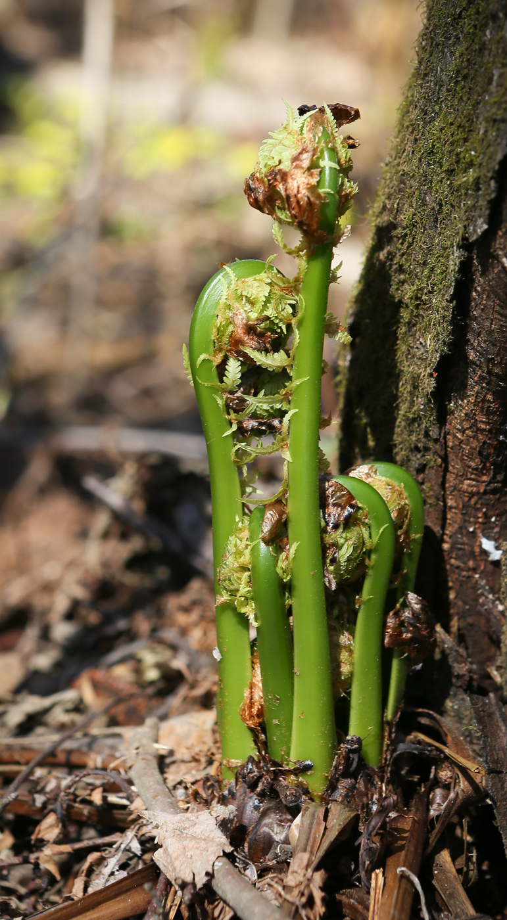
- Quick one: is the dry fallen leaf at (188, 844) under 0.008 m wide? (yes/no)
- No.
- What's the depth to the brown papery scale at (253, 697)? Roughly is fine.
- 21 cm.
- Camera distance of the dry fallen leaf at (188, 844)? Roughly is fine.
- 20 cm.
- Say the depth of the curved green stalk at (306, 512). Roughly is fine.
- 19 cm.
